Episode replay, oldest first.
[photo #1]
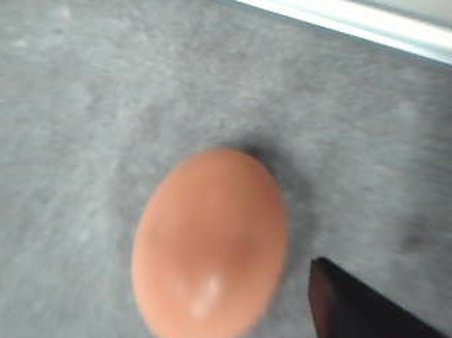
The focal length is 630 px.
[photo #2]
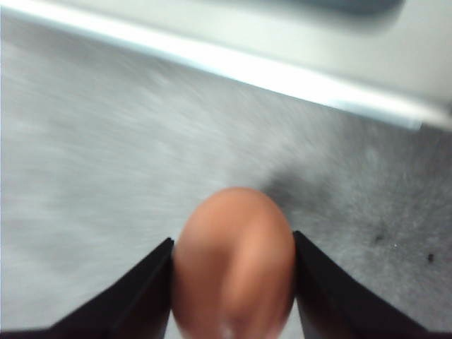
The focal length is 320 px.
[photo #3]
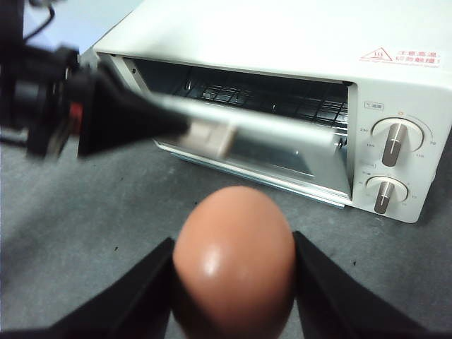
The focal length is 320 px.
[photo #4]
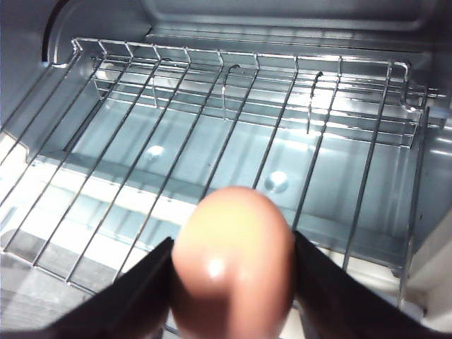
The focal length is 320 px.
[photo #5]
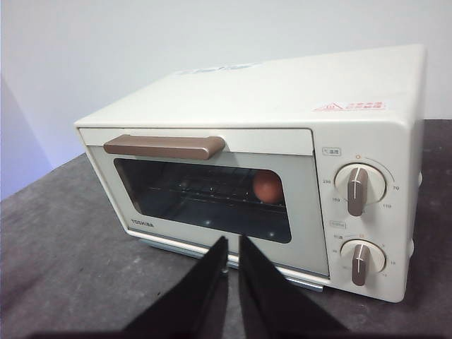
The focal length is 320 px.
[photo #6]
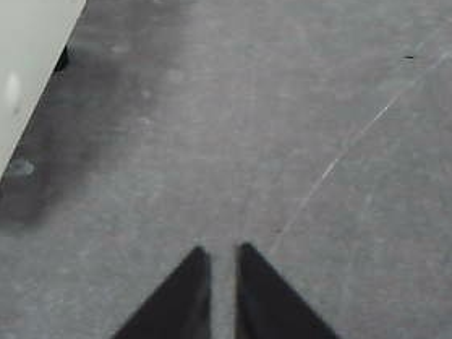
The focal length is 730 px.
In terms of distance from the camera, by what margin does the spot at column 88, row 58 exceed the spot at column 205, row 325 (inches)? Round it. Approximately 14in
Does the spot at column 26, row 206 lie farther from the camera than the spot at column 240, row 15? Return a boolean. False
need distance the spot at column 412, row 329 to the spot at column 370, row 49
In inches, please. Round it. Approximately 9in
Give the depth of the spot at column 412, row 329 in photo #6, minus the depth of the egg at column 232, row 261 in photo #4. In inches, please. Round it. 8in
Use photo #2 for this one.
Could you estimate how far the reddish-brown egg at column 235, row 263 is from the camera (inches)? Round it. Approximately 4in
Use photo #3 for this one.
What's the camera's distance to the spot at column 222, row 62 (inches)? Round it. Approximately 11in
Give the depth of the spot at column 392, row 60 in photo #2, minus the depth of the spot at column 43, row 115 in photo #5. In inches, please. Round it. -36in
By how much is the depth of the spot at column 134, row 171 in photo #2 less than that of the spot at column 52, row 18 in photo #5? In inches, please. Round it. 26in
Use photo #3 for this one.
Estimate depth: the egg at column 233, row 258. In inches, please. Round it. Approximately 4in
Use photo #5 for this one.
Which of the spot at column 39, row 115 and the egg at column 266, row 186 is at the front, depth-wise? The egg at column 266, row 186
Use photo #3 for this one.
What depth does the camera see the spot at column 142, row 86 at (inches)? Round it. Approximately 16in
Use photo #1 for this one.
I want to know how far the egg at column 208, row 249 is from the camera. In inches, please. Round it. Approximately 7in
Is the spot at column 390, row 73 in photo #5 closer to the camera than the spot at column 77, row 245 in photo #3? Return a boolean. True
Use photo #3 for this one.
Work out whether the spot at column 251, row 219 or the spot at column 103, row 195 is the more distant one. The spot at column 103, row 195
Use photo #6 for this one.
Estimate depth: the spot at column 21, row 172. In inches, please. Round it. Approximately 14in
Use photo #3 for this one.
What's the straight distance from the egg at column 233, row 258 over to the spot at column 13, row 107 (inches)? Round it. Approximately 9in
